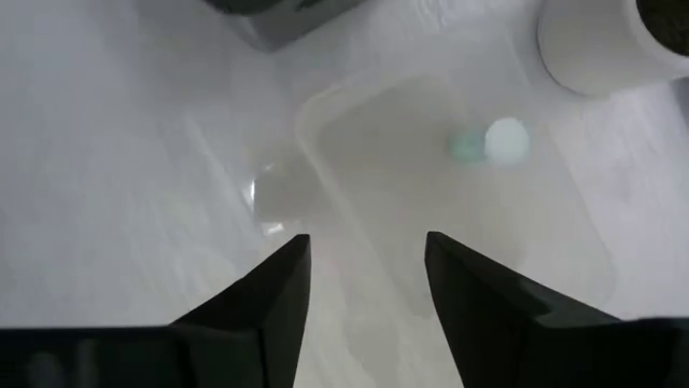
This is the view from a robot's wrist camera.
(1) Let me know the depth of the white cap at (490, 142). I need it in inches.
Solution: 7.8 inches
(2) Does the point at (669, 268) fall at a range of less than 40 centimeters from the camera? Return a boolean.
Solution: True
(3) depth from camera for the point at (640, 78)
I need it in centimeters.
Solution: 21.1 centimeters
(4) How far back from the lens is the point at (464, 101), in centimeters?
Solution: 26.0 centimeters
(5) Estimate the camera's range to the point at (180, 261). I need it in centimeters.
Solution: 25.2 centimeters
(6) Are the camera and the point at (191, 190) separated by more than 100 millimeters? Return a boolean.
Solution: True
